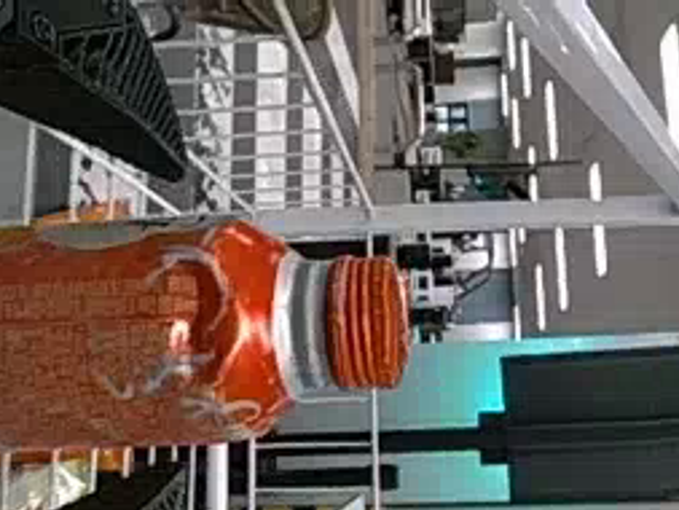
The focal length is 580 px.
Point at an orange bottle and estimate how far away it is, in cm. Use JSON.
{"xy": [130, 331], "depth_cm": 13.8}
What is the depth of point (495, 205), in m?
0.370
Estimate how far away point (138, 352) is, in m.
0.139
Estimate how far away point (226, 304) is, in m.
0.140
